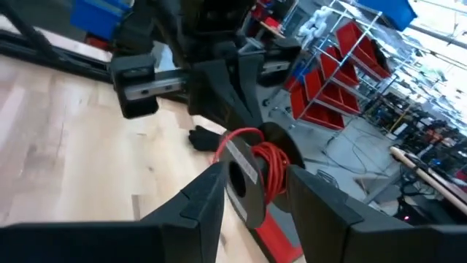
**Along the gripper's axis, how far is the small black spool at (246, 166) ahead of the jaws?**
Roughly 3.7 cm.

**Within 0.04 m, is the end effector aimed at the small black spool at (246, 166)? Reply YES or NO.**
YES

